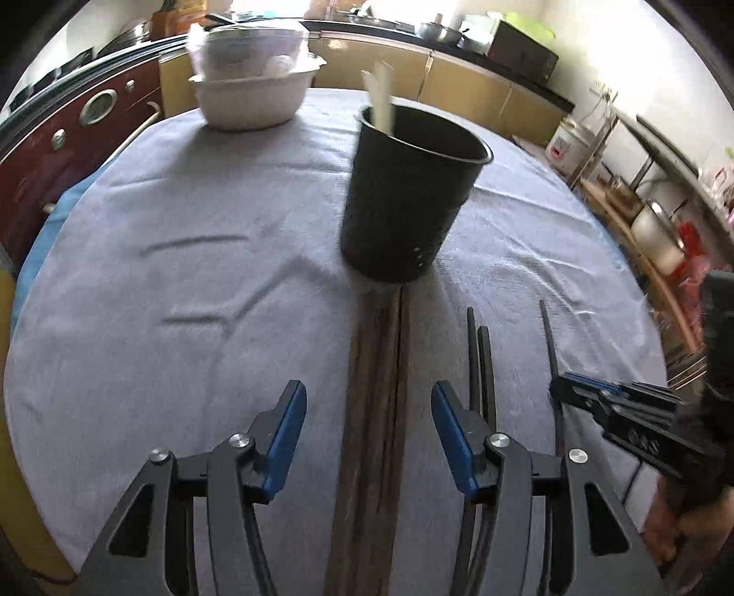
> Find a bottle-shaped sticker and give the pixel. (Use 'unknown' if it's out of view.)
unknown
> How far away does the grey cloth at 183,321 sit from the point where this was shot? (Use 'unknown' if it's out of view.)
15.0 centimeters
> Quick sanity check: the spot at pixel 335,450 more than 7 centimeters out from the camera? Write 1 for yes and 0 for no.
1
> How far from the black pot at 404,206 is the spot at pixel 408,341? (Use 'unknown' if it's out of view.)
8.1 centimeters
> What's the distance from my viewpoint to the brown sticks at 367,467? (Use 'unknown' if it's out of view.)
13.1 centimeters
